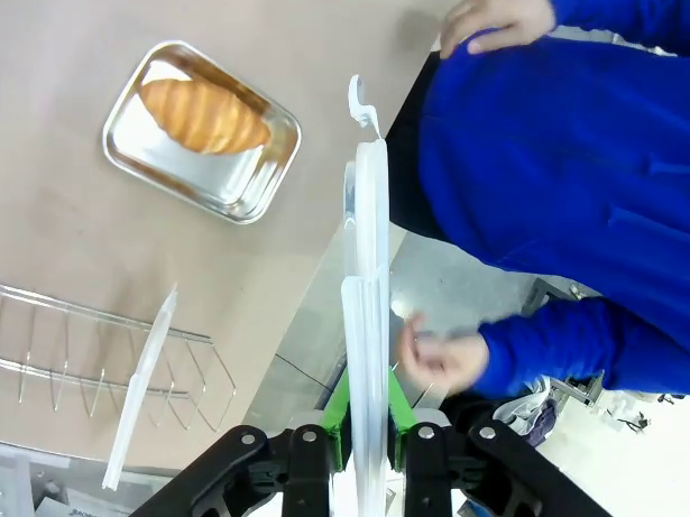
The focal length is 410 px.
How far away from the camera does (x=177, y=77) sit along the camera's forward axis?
0.36 m

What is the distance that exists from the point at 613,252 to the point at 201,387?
0.53 metres

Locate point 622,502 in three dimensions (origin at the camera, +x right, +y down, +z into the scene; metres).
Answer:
(3.085, 2.688, 3.143)

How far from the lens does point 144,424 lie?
0.46 meters

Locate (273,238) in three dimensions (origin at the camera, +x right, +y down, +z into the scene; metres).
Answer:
(-0.088, -0.025, 0.495)

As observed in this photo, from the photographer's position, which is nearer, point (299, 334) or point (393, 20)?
point (393, 20)

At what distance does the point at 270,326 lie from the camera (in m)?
0.54

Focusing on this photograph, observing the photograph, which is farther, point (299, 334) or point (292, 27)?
point (299, 334)

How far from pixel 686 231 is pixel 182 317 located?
1.867 feet

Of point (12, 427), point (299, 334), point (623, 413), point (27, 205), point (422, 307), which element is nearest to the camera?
point (27, 205)

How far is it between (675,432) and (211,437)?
4.47 m

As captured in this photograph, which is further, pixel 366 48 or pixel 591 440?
pixel 591 440

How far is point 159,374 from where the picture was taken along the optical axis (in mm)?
456

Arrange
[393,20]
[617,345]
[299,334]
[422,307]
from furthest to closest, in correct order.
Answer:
[422,307]
[299,334]
[393,20]
[617,345]

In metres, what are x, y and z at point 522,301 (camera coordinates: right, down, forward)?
(1.389, 0.330, 2.967)

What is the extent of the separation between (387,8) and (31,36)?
0.43m

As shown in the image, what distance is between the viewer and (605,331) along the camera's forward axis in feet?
1.45

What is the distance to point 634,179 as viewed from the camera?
342 mm

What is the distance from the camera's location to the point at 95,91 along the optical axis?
318 mm

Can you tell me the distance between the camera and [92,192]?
0.35 m

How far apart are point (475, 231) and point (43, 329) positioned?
0.55m

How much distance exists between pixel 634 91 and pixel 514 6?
162 millimetres

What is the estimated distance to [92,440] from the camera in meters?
0.42
